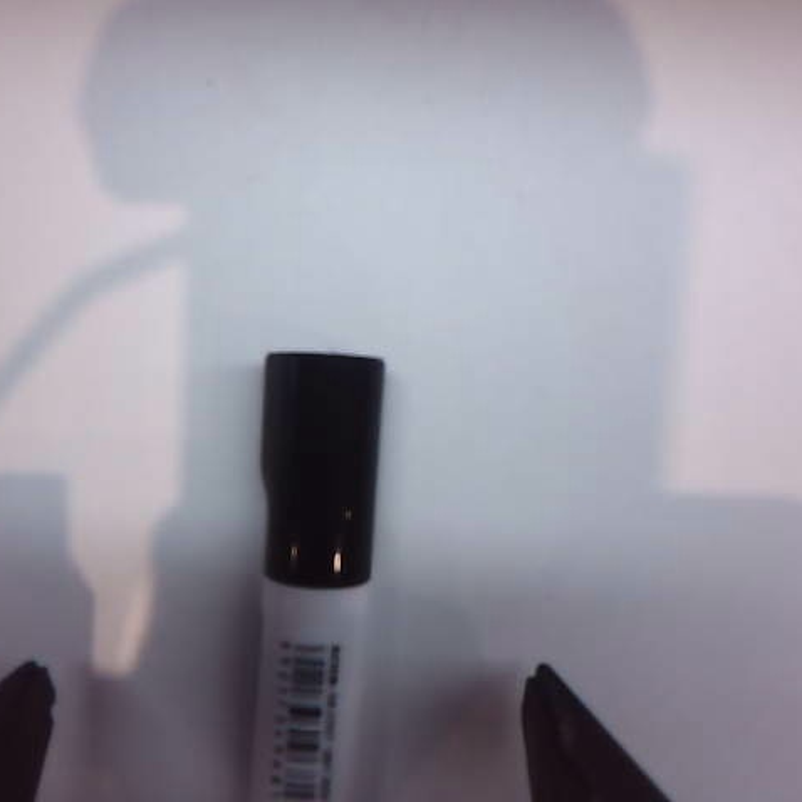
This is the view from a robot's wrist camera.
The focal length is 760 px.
Measure how far the black cap at [322, 398] is from the gripper's fingertips. Use centimeters. A rough figure will do.

4 centimeters

